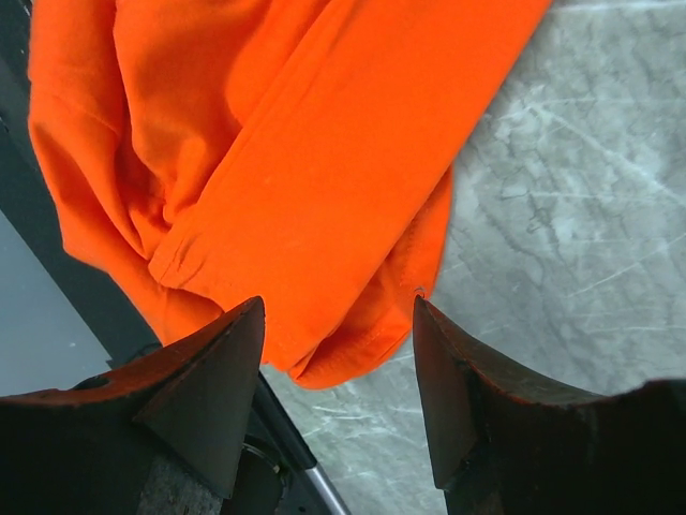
Query: Checking: how far is the spot at <508, 460> from my camera right now? (Unit: centimeters)
Result: 6.0
Query: Is the distance from the camera to the spot at <42, 234> smaller than the distance from the camera to the spot at <539, 289>? (yes/no)
Result: No
Query: Which one is more distant from the lens: the spot at <623, 54> or the spot at <110, 208>?
Result: spot at <110, 208>
Query: I'd like the distance from the camera to the spot at <180, 398>. (Unit: centimeters)
Result: 7.8
